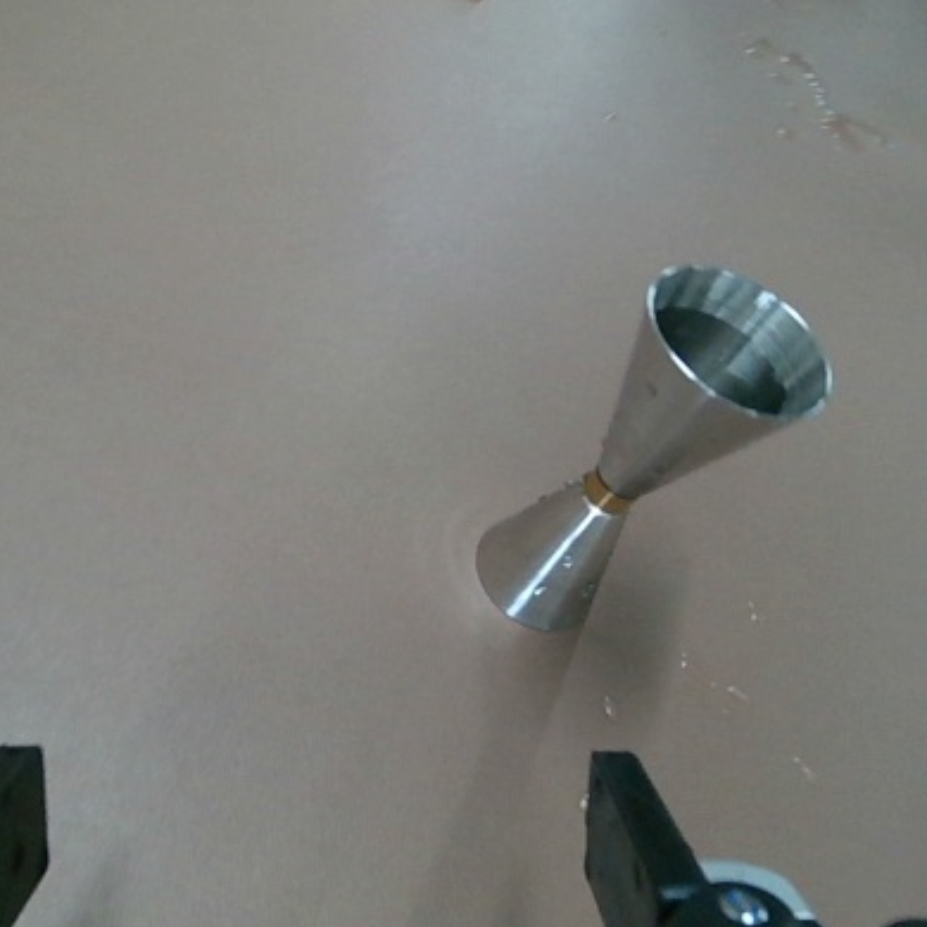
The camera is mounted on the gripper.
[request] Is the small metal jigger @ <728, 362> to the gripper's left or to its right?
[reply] right
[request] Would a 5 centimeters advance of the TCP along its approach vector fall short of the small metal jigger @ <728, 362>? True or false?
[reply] true
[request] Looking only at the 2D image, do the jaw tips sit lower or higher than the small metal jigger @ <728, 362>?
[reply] lower
